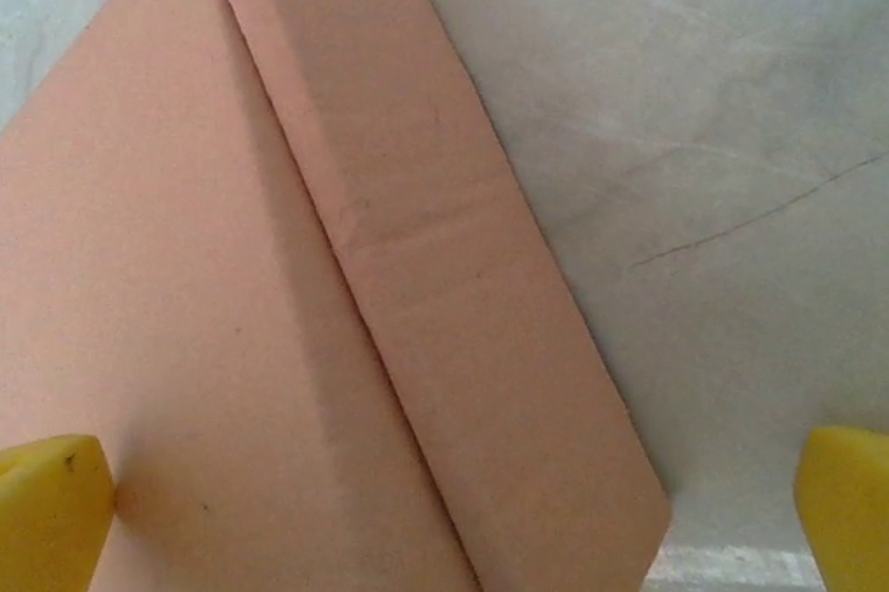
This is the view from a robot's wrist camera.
Query: Am I to the right of the paper box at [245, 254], meaning I should slide left? Yes or no?
Result: yes
Query: image from the wrist: is it up or down to get on the paper box
Result: up
Query: Distance of the paper box from the lens? [centimeters] Leave out the unit.
Result: 8.2
